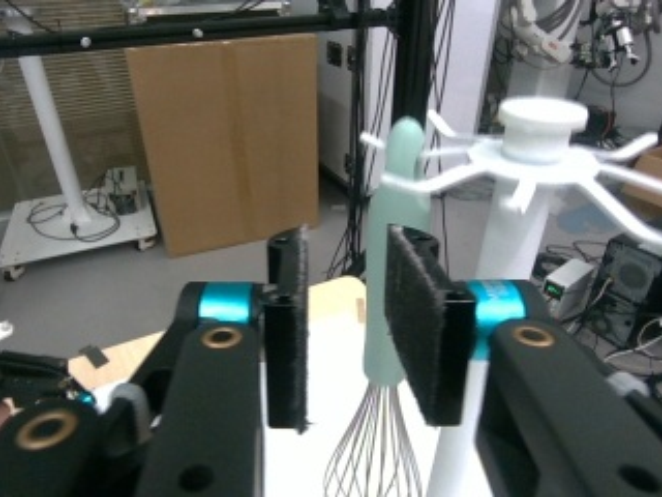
The distance between the camera and the spot at pixel (34,168) comes out to 225 centimeters.
The camera is separated from the spot at pixel (592,63) by 243 centimeters.
The spot at pixel (334,56) sits deeper in the scene than the spot at pixel (512,230), by 197 centimeters.
Seen from the camera, the spot at pixel (588,201) lies at a depth of 242 centimeters.
